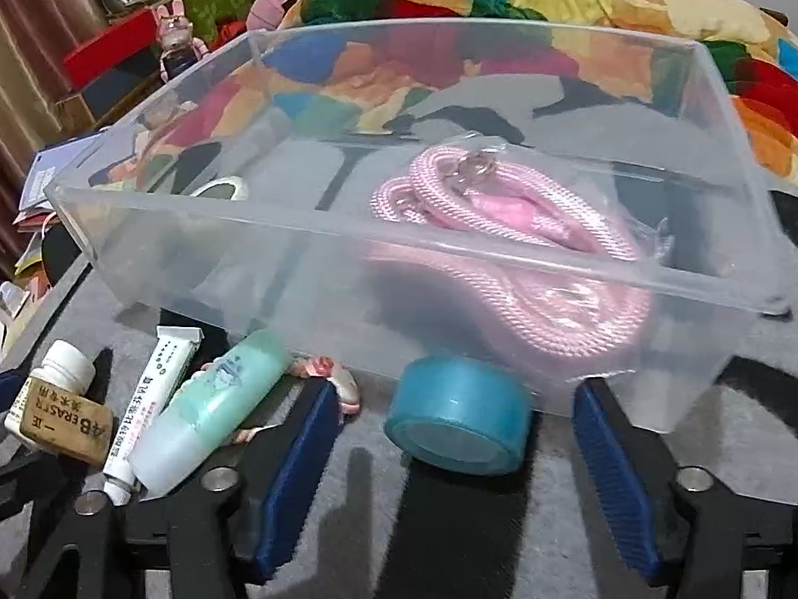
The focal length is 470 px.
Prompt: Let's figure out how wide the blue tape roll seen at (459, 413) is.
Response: 3.6 cm

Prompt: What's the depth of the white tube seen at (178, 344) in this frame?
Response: 16.4 cm

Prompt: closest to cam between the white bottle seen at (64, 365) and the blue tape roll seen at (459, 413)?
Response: the blue tape roll

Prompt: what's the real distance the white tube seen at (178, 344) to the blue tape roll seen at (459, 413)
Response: 12.5 cm

